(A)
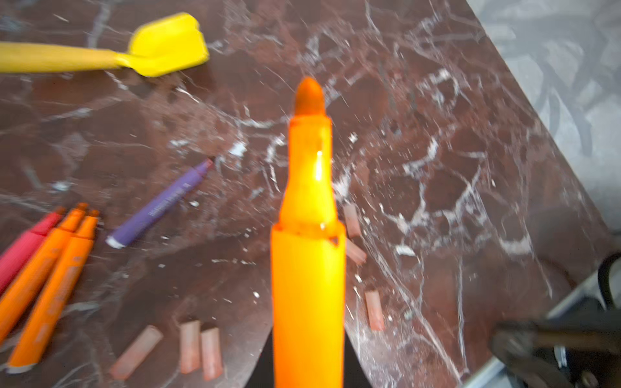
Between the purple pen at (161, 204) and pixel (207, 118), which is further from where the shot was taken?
Pixel (207, 118)
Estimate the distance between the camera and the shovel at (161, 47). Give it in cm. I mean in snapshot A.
27.1 cm
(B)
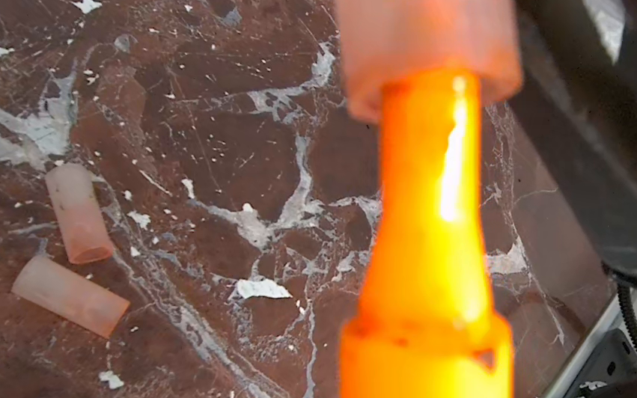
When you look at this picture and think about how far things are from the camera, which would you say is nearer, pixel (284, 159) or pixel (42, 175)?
Pixel (42, 175)
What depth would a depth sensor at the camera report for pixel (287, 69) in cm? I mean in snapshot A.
31.9 cm
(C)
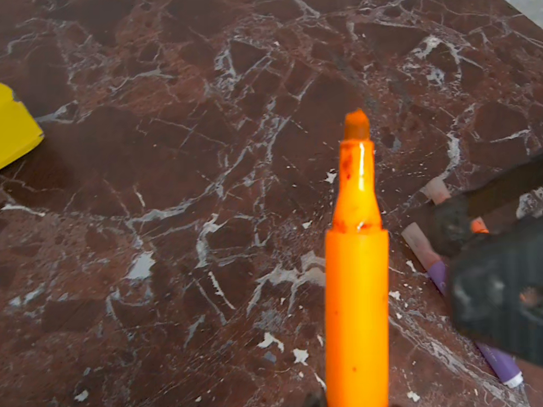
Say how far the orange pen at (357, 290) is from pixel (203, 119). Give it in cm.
29.7 cm
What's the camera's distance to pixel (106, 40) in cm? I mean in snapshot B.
28.7 cm
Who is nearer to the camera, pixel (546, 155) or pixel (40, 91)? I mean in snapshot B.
Pixel (546, 155)
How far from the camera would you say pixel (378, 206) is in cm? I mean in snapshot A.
29.2 cm
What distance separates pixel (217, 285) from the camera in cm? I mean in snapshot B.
25.2 cm
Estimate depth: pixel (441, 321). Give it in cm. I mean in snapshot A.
26.8 cm
